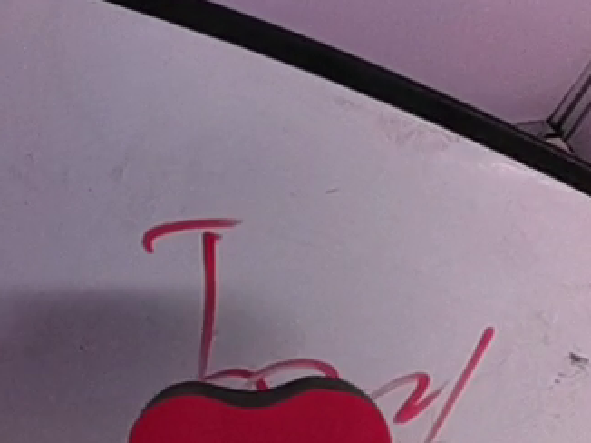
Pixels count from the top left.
Does the camera see pixel (x=533, y=226) at a greater distance than pixel (x=546, y=46)? Answer yes or no.

no

How far is pixel (x=345, y=162) from where the picture was taken (centimeters)? Leave out the unit.

12.1

In three-dimensional space, how far apart are pixel (x=345, y=162) and pixel (x=396, y=349) (centimeters)? Leave out the unit.

4.3

